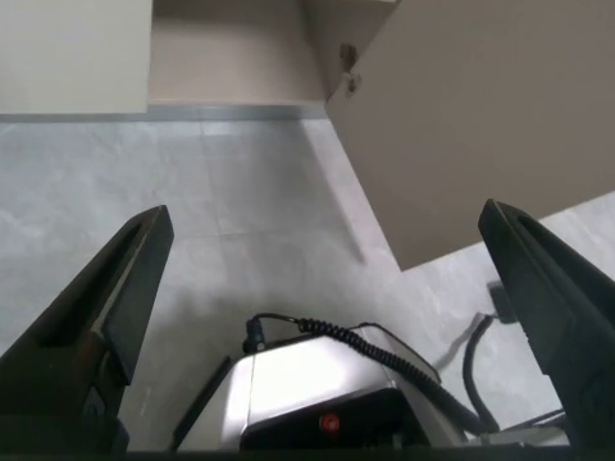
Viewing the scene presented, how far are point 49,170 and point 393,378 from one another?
71.0cm

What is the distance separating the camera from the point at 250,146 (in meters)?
0.931

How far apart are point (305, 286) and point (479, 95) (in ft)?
1.649

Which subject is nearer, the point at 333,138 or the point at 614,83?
the point at 614,83

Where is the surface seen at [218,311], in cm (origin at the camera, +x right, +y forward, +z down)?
(-17.4, 80.6, 16.0)

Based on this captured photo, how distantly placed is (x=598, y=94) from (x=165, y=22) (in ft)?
2.376

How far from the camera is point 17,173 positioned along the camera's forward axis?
0.732 meters

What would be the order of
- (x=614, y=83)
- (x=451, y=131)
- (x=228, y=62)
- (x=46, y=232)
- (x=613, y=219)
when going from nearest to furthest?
(x=614, y=83) → (x=451, y=131) → (x=46, y=232) → (x=228, y=62) → (x=613, y=219)

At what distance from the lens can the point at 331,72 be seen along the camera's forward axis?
87.2 cm

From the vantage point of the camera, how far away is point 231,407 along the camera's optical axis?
1.772 ft

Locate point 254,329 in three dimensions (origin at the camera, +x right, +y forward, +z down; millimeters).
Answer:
(-79, 616, 149)

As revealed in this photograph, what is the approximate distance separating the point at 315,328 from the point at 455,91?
15.86 inches

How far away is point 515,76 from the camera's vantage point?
52.6 cm

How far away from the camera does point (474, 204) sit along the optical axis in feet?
2.024

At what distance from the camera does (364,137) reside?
0.809 m

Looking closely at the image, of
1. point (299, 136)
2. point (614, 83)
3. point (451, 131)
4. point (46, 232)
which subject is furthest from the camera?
point (299, 136)

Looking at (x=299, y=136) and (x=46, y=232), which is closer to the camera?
(x=46, y=232)

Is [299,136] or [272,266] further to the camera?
[299,136]

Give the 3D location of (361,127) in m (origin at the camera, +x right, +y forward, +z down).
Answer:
(0.106, 0.809, -0.199)

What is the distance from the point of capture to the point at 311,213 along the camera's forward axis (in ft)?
3.108

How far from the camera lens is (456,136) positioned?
0.627m

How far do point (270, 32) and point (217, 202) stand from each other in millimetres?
381

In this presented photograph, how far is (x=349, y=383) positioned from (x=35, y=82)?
645 millimetres
